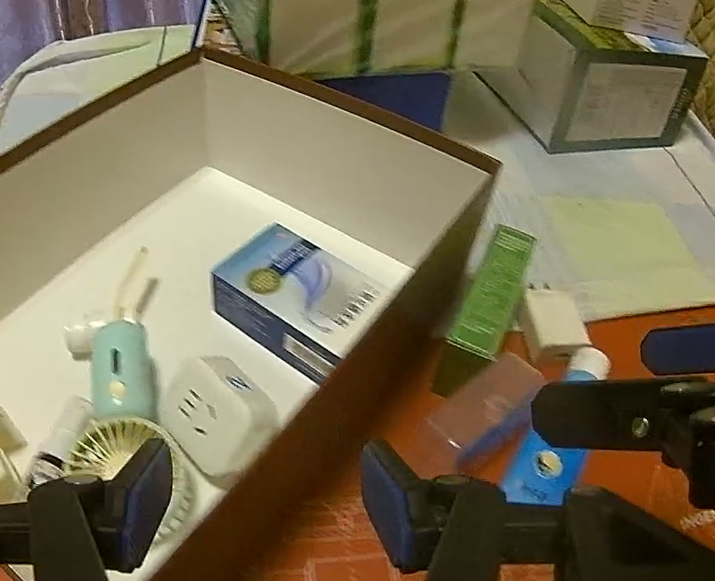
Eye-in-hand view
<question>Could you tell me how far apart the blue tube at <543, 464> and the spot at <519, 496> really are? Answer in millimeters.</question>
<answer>About 27 mm</answer>
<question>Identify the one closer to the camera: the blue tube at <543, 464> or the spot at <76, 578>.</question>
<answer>The spot at <76, 578></answer>
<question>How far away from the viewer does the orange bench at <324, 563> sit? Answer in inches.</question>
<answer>About 12.0 in</answer>
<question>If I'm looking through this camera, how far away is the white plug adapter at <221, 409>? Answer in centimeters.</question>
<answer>About 31.0 cm</answer>
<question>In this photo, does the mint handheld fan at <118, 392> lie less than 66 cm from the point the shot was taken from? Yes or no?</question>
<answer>Yes</answer>
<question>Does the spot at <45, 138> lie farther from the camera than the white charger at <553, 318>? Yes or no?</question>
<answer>No</answer>
